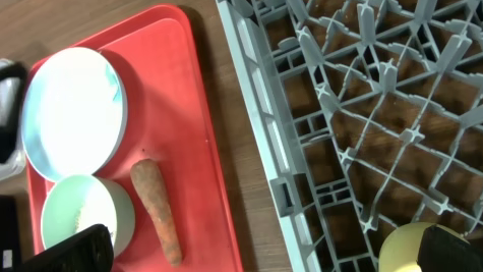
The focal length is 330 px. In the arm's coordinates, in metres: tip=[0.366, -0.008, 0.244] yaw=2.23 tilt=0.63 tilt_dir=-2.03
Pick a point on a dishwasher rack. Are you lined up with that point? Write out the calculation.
Dishwasher rack: pixel (401, 91)
Where the gripper would land if lowered vertically: (341, 187)
Offset right in the picture ~ 0.059 m
Offset up in the picture ~ 0.094 m
Picture right, in the arm's axes = (cos(yaw), sin(yaw)) = (cos(2.23), sin(2.23)) = (-0.612, 0.790)
Picture up, in the arm's axes = (-sin(yaw), cos(yaw)) = (-0.790, -0.612)
Move = offset right * picture right + offset up * picture up = 0.059 * (-0.612, 0.790) + 0.094 * (-0.790, -0.612) = (-0.110, -0.011) m
Goal = tip + move = (0.366, -0.008) + (-0.110, -0.011) = (0.256, -0.019) m
Length of the move = sqrt((-0.110)**2 + (-0.011)**2) = 0.111 m
Lined up (within 0.02 m)? 0.111 >= 0.02, so no
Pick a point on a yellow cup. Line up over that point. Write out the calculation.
Yellow cup: pixel (405, 264)
Where the gripper would land if lowered vertically: (341, 187)
Offset right in the picture ~ 0.046 m
Offset up in the picture ~ -0.038 m
Picture right, in the arm's axes = (cos(yaw), sin(yaw)) = (cos(2.23), sin(2.23)) = (-0.612, 0.790)
Picture up, in the arm's axes = (-sin(yaw), cos(yaw)) = (-0.790, -0.612)
Move = offset right * picture right + offset up * picture up = 0.046 * (-0.612, 0.790) + (-0.038) * (-0.790, -0.612) = (0.002, 0.060) m
Goal = tip + move = (0.366, -0.008) + (0.002, 0.060) = (0.368, 0.052) m
Length of the move = sqrt(0.002**2 + 0.060**2) = 0.060 m
Lined up to begin with (within 0.02 m)? 0.060 >= 0.02, so no
